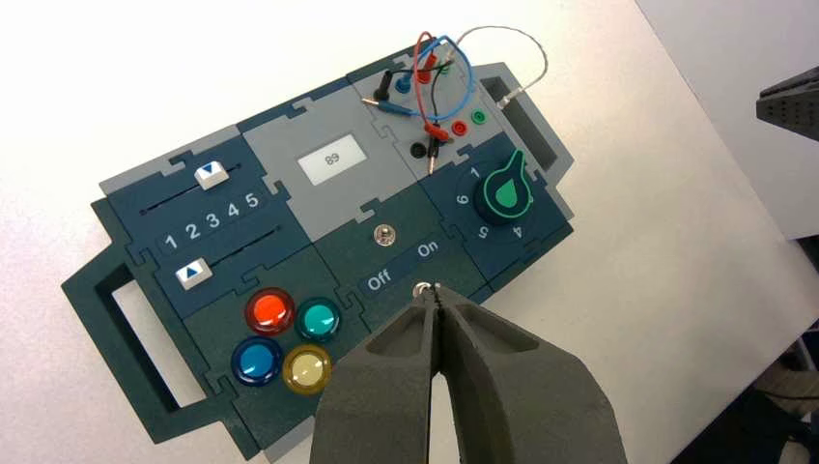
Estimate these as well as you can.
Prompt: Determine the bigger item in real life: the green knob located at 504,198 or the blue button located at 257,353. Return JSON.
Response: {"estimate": "green knob"}

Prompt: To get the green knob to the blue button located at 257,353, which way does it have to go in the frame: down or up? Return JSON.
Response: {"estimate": "down"}

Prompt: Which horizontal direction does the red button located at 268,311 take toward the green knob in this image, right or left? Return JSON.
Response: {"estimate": "right"}

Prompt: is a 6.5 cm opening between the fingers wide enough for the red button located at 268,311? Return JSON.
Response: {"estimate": true}

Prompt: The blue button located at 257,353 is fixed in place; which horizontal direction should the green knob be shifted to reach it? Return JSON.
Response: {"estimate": "left"}

